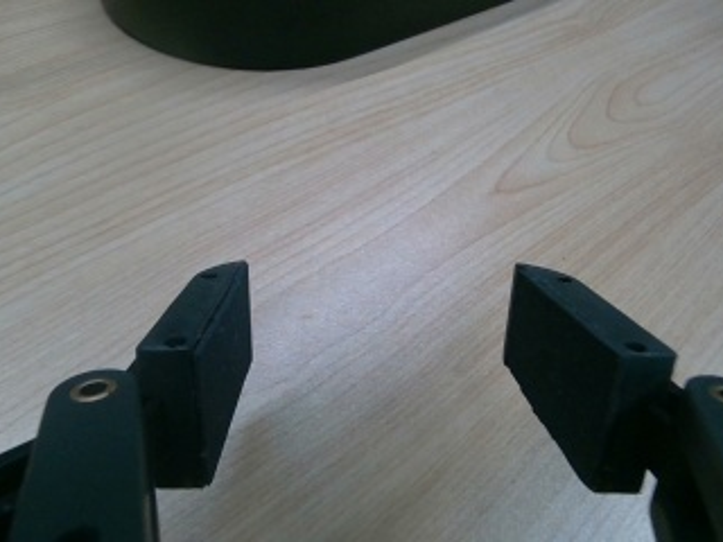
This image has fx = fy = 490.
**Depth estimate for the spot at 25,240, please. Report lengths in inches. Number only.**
5.4

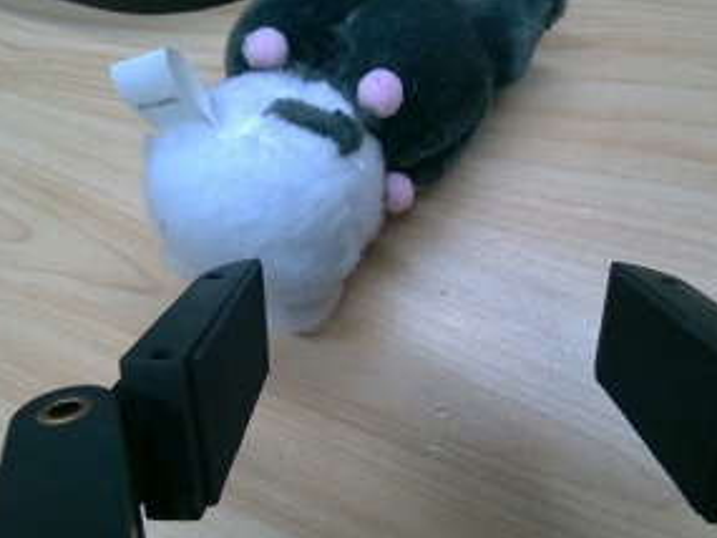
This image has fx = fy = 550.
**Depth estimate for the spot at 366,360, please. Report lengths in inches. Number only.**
5.5

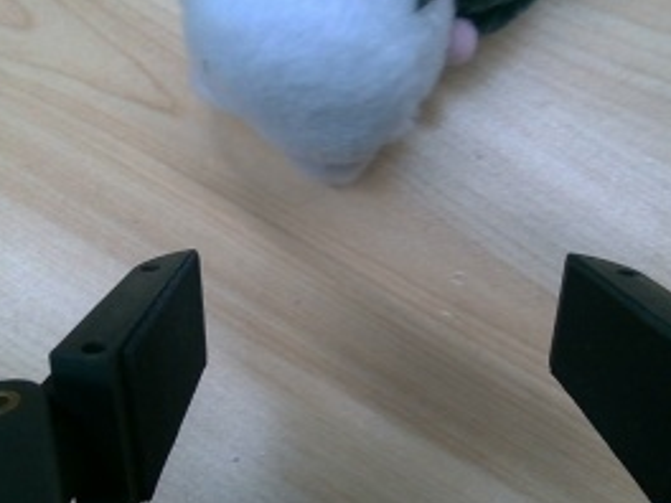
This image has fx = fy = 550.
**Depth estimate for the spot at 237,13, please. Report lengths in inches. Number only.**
3.8

